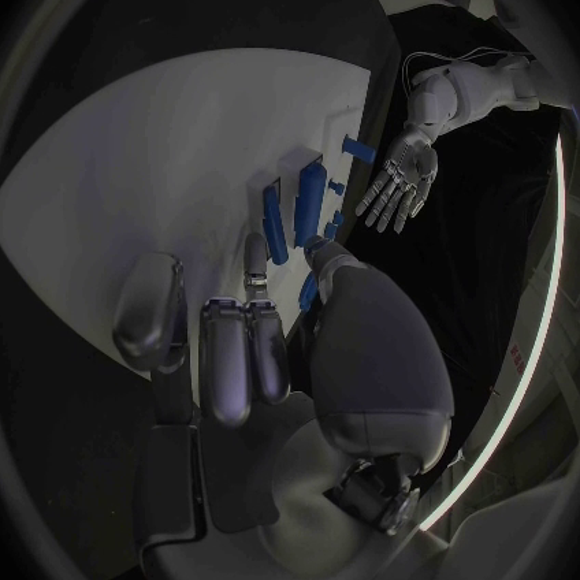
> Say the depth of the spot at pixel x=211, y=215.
Estimated at 8.5 cm.
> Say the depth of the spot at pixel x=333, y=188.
Estimated at 21.1 cm.
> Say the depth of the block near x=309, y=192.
Estimated at 13.2 cm.
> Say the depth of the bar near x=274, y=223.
Estimated at 11.5 cm.
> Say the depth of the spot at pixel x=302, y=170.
Estimated at 12.8 cm.
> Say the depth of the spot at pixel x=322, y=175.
Estimated at 13.0 cm.
